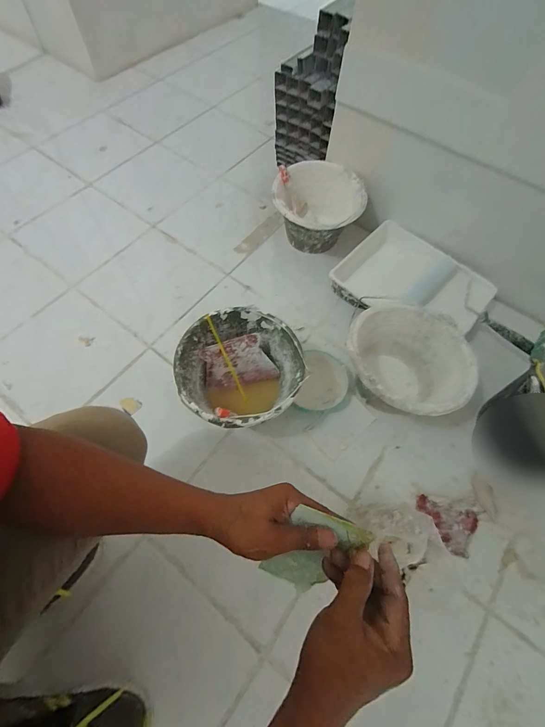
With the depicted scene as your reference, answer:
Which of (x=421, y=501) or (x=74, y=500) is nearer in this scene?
(x=74, y=500)

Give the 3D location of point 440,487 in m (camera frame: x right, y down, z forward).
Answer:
(0.372, 0.273, 0.705)

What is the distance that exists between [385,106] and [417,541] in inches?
37.44

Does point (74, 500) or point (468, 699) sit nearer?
point (74, 500)

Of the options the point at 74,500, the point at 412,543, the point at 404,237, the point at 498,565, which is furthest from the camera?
the point at 404,237

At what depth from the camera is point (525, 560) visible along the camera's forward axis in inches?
25.67

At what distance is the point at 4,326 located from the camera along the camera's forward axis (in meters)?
0.858

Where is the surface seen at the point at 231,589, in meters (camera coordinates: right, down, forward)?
(-0.078, 0.430, 0.607)

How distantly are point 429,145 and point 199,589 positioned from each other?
1118 mm

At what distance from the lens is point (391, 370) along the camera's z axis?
82.9 cm

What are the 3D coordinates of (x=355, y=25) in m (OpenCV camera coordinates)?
(0.181, -0.738, 0.699)

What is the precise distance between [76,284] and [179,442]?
552 mm

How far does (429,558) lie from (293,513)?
0.370m

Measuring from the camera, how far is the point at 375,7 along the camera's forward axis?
0.654 meters

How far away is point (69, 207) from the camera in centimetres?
106.4

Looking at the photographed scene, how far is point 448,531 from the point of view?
672 millimetres

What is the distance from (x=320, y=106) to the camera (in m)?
0.878

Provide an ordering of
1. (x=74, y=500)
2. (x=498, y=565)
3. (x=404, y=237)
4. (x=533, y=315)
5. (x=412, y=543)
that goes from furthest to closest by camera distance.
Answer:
(x=404, y=237), (x=533, y=315), (x=498, y=565), (x=412, y=543), (x=74, y=500)

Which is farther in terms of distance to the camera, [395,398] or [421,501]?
[421,501]

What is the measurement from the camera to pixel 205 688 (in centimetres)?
53.5

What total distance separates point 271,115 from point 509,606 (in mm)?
1716

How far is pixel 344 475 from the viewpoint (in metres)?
0.713

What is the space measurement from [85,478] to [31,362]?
2.129 ft
